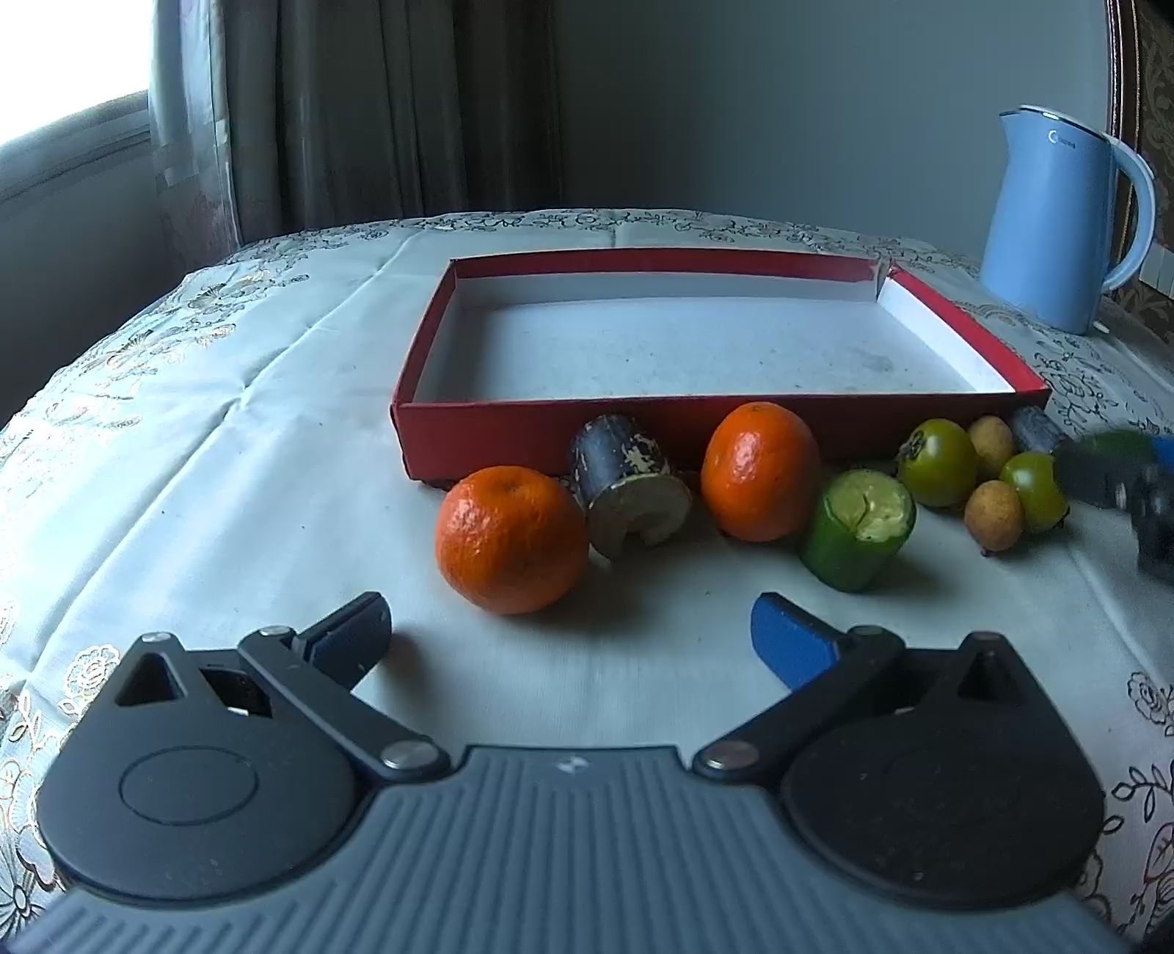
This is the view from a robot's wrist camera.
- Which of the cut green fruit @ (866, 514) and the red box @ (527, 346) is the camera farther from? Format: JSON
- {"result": "red box"}
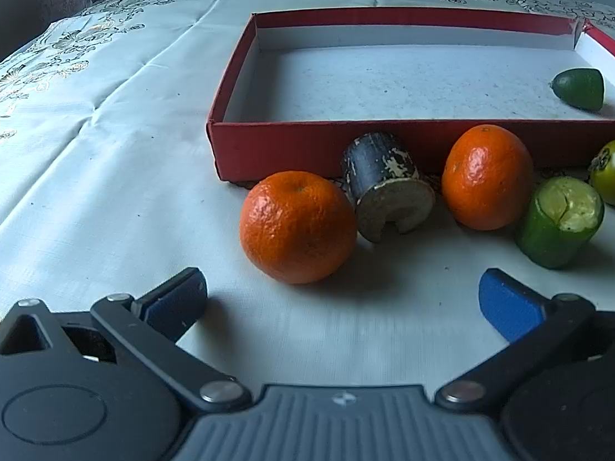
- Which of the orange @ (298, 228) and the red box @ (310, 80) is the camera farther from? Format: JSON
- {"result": "red box"}
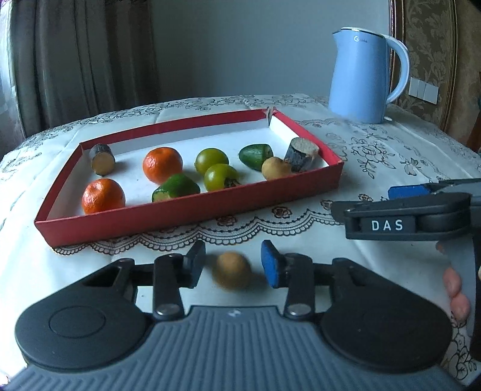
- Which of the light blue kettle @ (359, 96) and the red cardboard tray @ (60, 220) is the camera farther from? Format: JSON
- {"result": "light blue kettle"}
